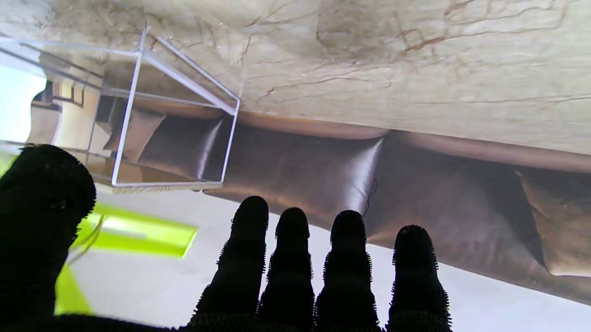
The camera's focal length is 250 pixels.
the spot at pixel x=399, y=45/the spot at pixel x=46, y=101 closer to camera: the spot at pixel x=399, y=45
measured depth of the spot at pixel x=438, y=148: 44.5 cm
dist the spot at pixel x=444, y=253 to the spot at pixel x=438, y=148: 17.9 cm
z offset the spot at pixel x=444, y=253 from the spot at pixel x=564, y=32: 26.2 cm
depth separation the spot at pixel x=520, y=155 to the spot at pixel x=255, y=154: 18.2 cm
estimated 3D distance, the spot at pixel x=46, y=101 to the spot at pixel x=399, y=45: 118.1 cm
